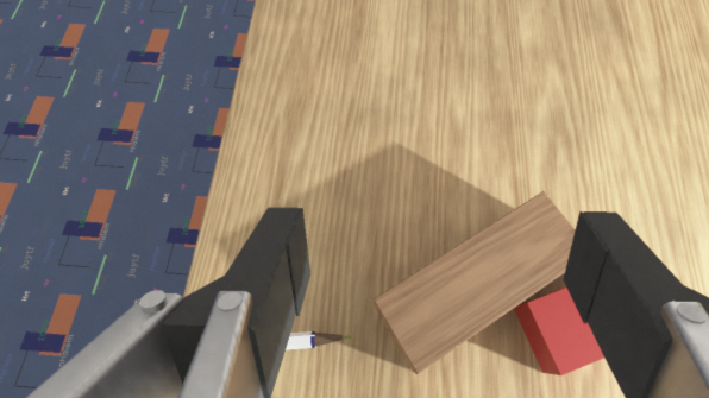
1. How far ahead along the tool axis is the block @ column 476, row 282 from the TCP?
About 11cm along the axis.
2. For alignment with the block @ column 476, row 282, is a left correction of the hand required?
no
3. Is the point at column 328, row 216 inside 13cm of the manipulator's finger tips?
no
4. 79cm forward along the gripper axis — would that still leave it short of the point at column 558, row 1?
no
